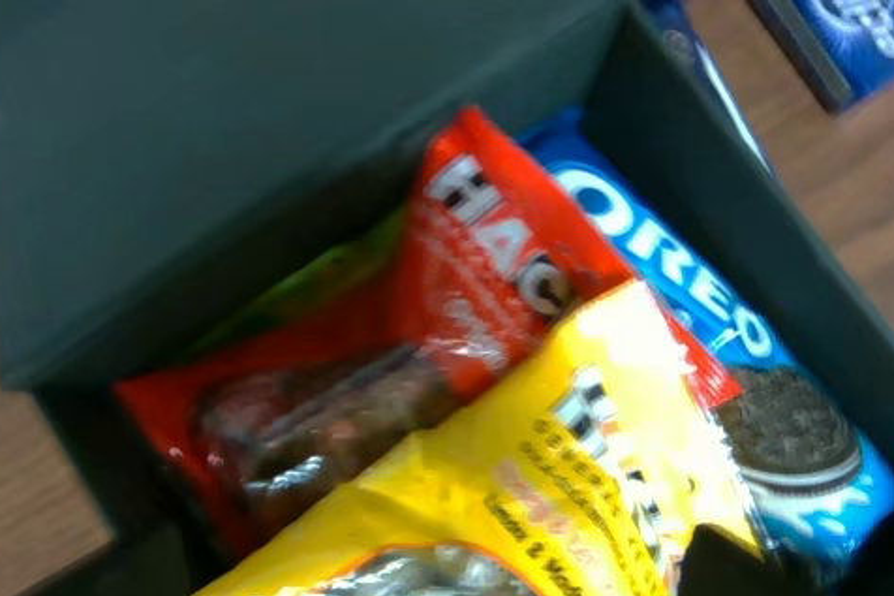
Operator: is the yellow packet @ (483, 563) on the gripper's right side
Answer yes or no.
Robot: Yes
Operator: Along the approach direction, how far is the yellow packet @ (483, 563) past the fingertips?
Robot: 3.6 cm
